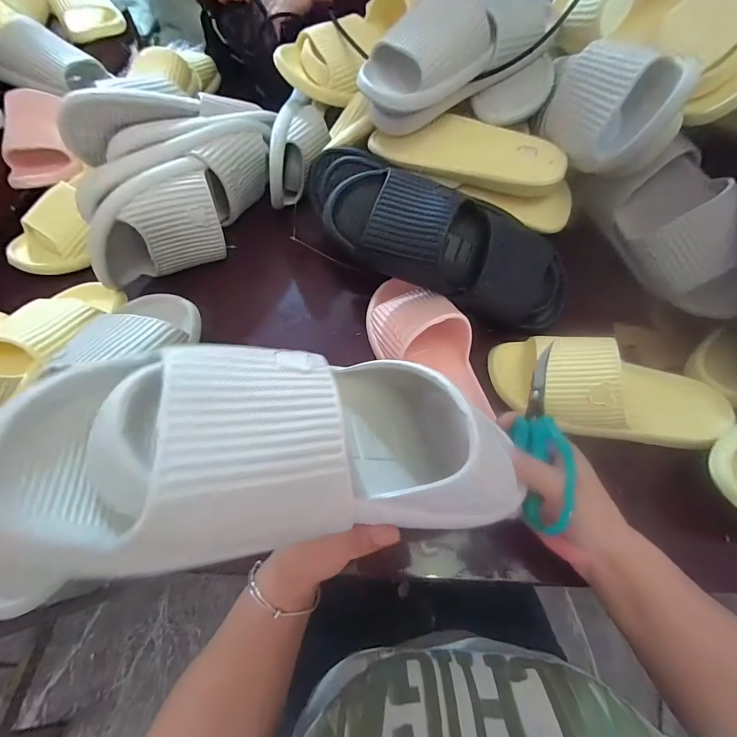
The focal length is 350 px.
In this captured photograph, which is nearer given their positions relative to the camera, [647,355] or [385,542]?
[385,542]

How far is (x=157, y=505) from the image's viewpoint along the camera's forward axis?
0.127 meters

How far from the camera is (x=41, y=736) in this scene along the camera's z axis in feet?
2.523

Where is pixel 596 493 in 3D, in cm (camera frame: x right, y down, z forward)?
(17.5, 9.6, 26.1)

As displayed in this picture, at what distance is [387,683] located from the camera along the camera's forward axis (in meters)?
0.228

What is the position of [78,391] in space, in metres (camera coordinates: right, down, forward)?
(-0.124, 0.010, 0.151)

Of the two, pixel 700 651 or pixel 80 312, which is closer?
pixel 700 651

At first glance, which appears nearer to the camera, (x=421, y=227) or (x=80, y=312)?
(x=421, y=227)

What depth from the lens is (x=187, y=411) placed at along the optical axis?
0.492 feet

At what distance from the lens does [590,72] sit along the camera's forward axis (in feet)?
1.255

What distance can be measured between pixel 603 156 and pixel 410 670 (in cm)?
52.8

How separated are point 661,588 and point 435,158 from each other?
0.504 metres

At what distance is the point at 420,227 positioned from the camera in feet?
1.137

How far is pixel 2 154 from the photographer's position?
1.609 ft

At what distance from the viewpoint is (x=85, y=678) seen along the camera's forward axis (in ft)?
2.733

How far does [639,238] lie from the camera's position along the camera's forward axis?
0.429m

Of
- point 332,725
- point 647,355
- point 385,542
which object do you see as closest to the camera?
point 385,542

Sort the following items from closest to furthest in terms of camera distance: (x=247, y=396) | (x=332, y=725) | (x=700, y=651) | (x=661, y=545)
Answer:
(x=247, y=396) < (x=332, y=725) < (x=700, y=651) < (x=661, y=545)

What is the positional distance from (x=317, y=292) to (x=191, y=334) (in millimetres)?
262

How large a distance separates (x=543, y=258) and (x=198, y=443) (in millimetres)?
405

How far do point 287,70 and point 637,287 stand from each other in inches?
21.87

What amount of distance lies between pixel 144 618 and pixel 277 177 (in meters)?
1.088

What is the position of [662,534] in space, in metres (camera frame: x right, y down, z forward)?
(0.330, 0.186, 0.380)
